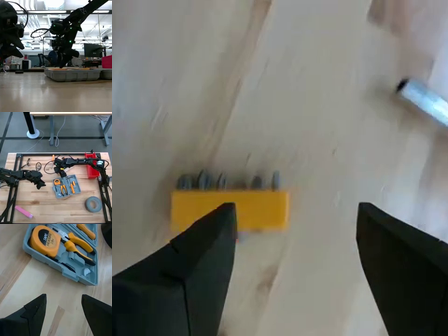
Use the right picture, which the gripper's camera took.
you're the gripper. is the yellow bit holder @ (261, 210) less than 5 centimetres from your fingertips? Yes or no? yes
